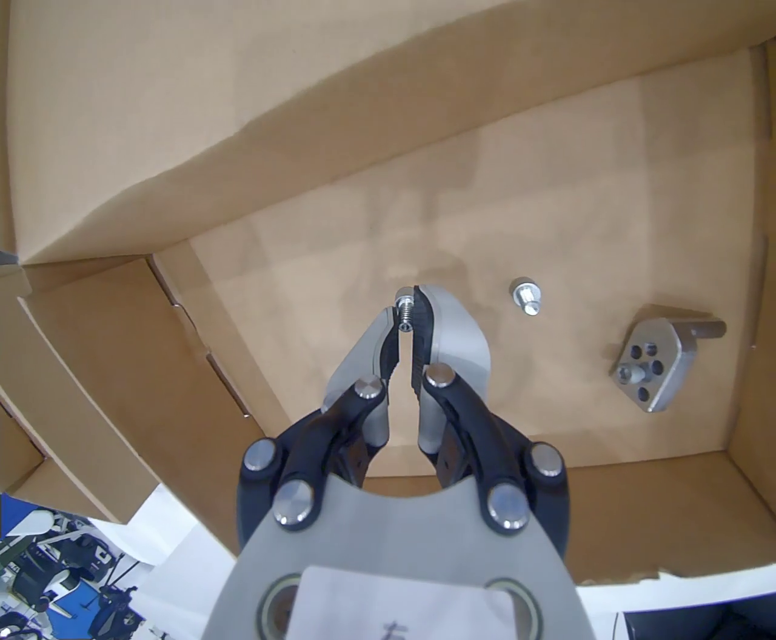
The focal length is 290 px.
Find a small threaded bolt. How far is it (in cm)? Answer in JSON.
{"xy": [405, 313], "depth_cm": 12.3}
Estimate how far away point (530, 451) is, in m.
0.070
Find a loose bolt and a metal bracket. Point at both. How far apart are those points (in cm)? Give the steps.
Loose bolt: at (527, 296), depth ≈ 13.5 cm
Metal bracket: at (656, 357), depth ≈ 12.5 cm
Difference in the image plane ≈ 6.1 cm
Depth difference = 13.5 - 12.5 = 1.0 cm
Distance = √(difference in the image plane² + depth difference²) = √(6.1² + 1.0²) = 6.2 cm
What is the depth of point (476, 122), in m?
0.112
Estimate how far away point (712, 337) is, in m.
0.119
